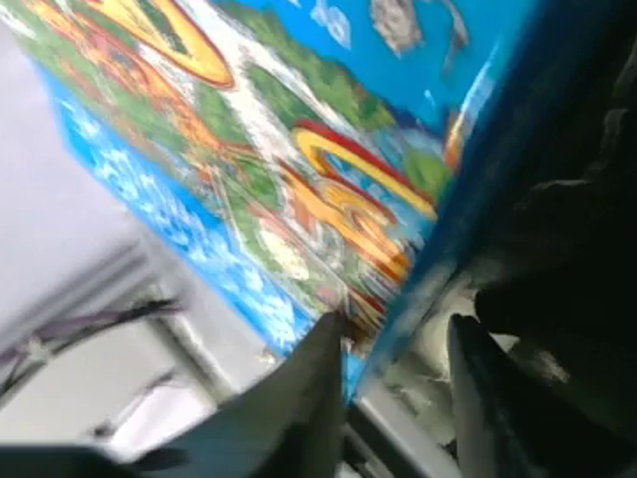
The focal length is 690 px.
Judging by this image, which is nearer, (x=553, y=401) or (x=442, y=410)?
(x=553, y=401)

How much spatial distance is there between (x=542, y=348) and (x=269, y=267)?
0.066m

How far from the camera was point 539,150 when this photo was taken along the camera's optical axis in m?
0.092

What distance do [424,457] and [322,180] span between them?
0.579 feet

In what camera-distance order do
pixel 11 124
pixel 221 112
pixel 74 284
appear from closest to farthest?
pixel 221 112, pixel 11 124, pixel 74 284

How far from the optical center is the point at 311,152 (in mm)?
109

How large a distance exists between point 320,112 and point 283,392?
4.1 cm

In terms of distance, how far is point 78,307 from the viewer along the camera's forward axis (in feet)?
1.966

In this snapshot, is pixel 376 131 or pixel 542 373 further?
pixel 542 373

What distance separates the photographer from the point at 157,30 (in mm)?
124

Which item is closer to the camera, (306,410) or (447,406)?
(306,410)

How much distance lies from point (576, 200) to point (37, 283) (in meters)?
0.513

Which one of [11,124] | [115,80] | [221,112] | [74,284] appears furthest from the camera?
[74,284]

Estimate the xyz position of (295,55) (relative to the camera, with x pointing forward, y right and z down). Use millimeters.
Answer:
(94, -3, -25)

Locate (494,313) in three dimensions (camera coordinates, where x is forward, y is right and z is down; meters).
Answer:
(0.131, 0.034, 0.014)

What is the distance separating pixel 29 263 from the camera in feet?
1.683

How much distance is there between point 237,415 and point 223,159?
2.35 inches

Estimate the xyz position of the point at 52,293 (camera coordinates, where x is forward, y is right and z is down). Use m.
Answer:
(0.573, -0.207, 0.043)

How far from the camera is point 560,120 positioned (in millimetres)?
85

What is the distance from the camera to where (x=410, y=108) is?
3.20 inches

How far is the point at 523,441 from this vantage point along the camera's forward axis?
79 mm

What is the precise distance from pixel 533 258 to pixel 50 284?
509mm

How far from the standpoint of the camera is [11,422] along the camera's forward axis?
60.9 cm
